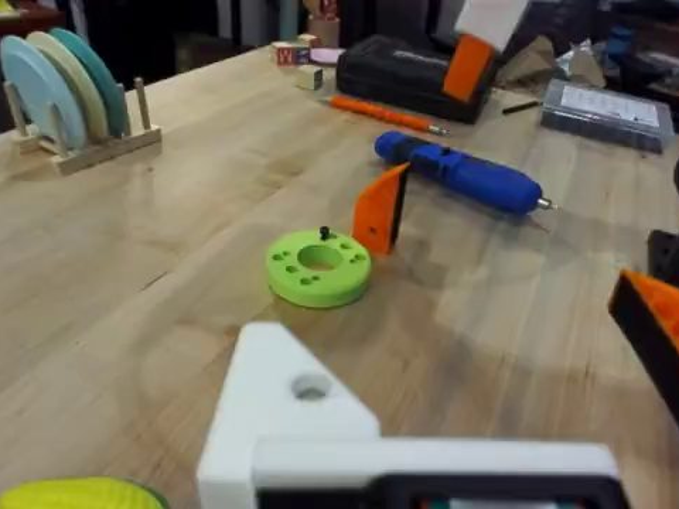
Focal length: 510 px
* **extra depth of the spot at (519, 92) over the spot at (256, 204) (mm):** 460
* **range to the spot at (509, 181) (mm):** 533
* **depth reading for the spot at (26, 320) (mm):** 381
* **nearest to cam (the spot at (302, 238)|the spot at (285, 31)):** spot at (302, 238)
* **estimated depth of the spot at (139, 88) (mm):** 597
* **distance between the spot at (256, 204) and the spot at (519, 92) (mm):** 689
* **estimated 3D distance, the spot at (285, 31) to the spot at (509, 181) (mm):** 1962
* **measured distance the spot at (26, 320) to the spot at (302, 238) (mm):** 211
